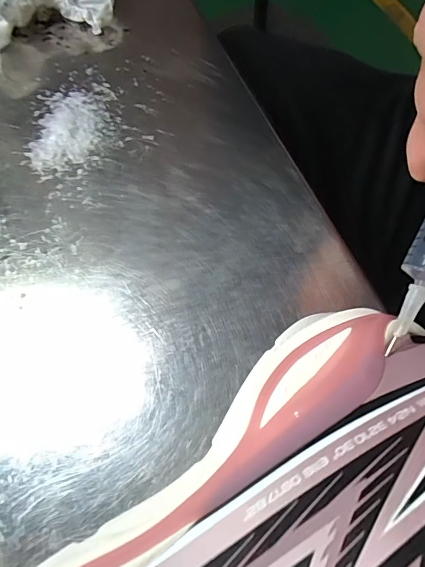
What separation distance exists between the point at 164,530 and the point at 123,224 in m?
0.185

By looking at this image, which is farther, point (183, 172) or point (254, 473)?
point (183, 172)

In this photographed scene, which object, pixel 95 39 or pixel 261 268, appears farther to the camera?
pixel 95 39

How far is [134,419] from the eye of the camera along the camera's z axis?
20.6 cm

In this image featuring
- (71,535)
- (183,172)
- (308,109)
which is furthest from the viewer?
(308,109)

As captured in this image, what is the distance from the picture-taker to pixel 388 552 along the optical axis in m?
0.085

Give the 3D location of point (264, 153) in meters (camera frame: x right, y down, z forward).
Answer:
(0.034, -0.083, 0.268)

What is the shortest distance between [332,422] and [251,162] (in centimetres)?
19.1

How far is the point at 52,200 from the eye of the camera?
260mm

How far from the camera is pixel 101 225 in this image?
9.93 inches

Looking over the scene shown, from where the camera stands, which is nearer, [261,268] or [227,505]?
[227,505]

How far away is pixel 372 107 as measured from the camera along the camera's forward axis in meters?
0.357

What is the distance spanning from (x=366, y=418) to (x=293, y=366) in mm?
34

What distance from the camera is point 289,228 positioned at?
0.245 meters

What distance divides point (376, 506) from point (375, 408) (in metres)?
0.029

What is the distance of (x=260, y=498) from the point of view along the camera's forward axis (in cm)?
10.2

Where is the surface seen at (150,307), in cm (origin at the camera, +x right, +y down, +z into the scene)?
(-3.5, 1.4, 22.7)

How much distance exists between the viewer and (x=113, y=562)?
9.9 cm

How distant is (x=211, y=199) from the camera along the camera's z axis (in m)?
0.256

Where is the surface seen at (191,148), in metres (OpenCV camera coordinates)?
(-0.014, -0.088, 0.273)

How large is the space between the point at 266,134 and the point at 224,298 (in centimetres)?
11.7

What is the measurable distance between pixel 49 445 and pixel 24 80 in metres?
0.278

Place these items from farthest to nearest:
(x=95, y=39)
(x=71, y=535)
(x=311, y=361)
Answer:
(x=95, y=39) > (x=71, y=535) > (x=311, y=361)
